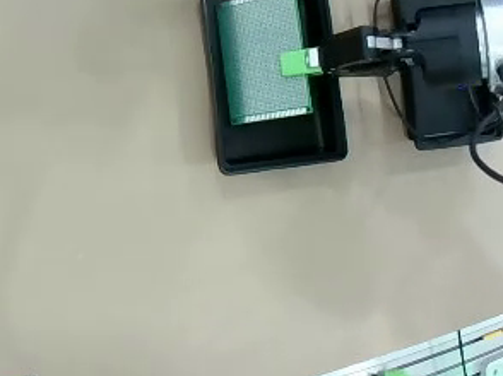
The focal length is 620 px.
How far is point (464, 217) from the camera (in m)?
0.698
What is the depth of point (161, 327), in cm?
56.8
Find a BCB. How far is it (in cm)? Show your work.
Pixel: (260, 58)
Opposite edges: (223, 61), (296, 51)
Apparent size = √((296 − 223)² + (61 − 51)²) = 74 px
Real size ≈ 6.9 cm
Distance = focal length × real size / apparent size = 620 × 6.9 / 74 = 57.8 cm
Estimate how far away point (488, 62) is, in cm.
45.6
